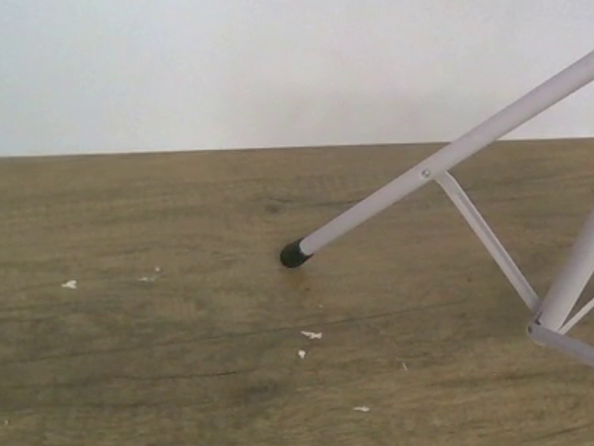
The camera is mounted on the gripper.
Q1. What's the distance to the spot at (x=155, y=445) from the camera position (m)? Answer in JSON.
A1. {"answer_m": 0.382}

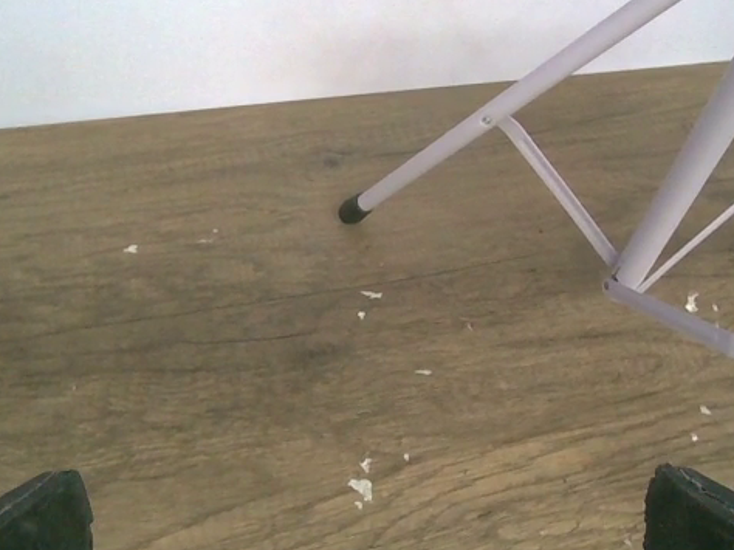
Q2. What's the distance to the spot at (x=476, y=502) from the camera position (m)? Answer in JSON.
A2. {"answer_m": 0.347}

